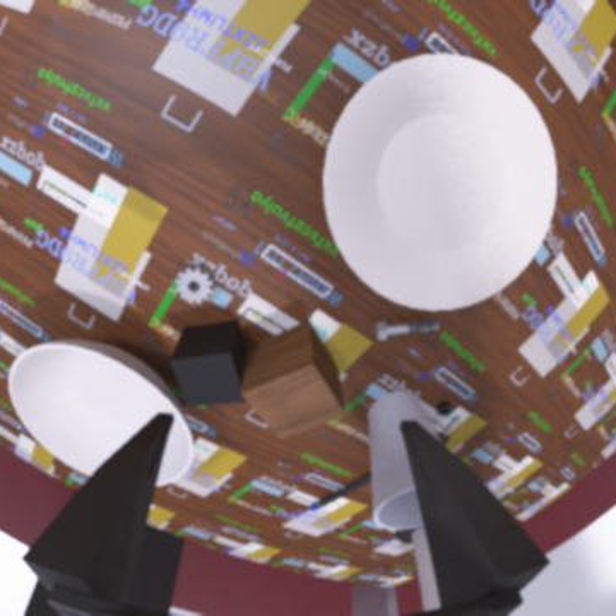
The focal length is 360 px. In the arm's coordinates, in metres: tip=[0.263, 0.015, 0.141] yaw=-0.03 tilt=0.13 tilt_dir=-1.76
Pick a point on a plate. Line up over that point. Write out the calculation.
Plate: pixel (438, 182)
Spot straight below the gripper: (288, 288)
Gap right in the image: about 0.092 m
Gap up in the image: about 0.084 m
Image right, in the arm's axes = (cos(yaw), sin(yaw)) = (cos(-0.03), sin(-0.03)) = (1.000, -0.030)
Image up, in the arm's axes = (-sin(yaw), cos(yaw)) = (0.030, 1.000)
Move = gap right * image right + gap up * image up = 0.092 * (1.000, -0.030) + 0.084 * (0.030, 1.000) = (0.095, 0.081) m
New position = tip + move = (0.263, 0.015) + (0.095, 0.081) = (0.358, 0.096) m
Distance to move = sqrt(0.095^2 + 0.081^2) = 0.125 m
Lined up already (within 0.02 m)? 0.125 >= 0.02, so no
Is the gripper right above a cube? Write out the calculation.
Cube: pixel (293, 380)
Spot straight below the gripper: (288, 288)
Gap right in the image: about 0.005 m
Gap up in the image: about -0.038 m
Image right, in the arm's axes = (cos(yaw), sin(yaw)) = (cos(-0.03), sin(-0.03)) = (1.000, -0.030)
Image up, in the arm's axes = (-sin(yaw), cos(yaw)) = (0.030, 1.000)
Move = gap right * image right + gap up * image up = 0.005 * (1.000, -0.030) + (-0.038) * (0.030, 1.000) = (0.004, -0.038) m
New position = tip + move = (0.263, 0.015) + (0.004, -0.038) = (0.267, -0.023) m
Distance to move = sqrt(0.004^2 + (-0.038)^2) = 0.038 m
Lined up (within 0.02 m)? 0.038 >= 0.02, so no
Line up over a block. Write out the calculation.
Block: pixel (211, 363)
Spot straight below the gripper: (288, 288)
Gap right in the image: about -0.048 m
Gap up in the image: about -0.035 m
Image right, in the arm's axes = (cos(yaw), sin(yaw)) = (cos(-0.03), sin(-0.03)) = (1.000, -0.030)
Image up, in the arm's axes = (-sin(yaw), cos(yaw)) = (0.030, 1.000)
Move = gap right * image right + gap up * image up = -0.048 * (1.000, -0.030) + (-0.035) * (0.030, 1.000) = (-0.049, -0.034) m
New position = tip + move = (0.263, 0.015) + (-0.049, -0.034) = (0.214, -0.019) m
Distance to move = sqrt((-0.049)^2 + (-0.034)^2) = 0.060 m
Lined up already (within 0.02 m)? 0.060 >= 0.02, so no
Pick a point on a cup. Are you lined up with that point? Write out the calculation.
Cup: pixel (394, 461)
Spot straight below the gripper: (288, 288)
Gap right in the image: about 0.082 m
Gap up in the image: about -0.094 m
Image right, in the arm's axes = (cos(yaw), sin(yaw)) = (cos(-0.03), sin(-0.03)) = (1.000, -0.030)
Image up, in the arm's axes = (-sin(yaw), cos(yaw)) = (0.030, 1.000)
Move = gap right * image right + gap up * image up = 0.082 * (1.000, -0.030) + (-0.094) * (0.030, 1.000) = (0.079, -0.096) m
New position = tip + move = (0.263, 0.015) + (0.079, -0.096) = (0.342, -0.081) m
Distance to move = sqrt(0.079^2 + (-0.096)^2) = 0.124 m
Lined up (within 0.02 m)? 0.124 >= 0.02, so no
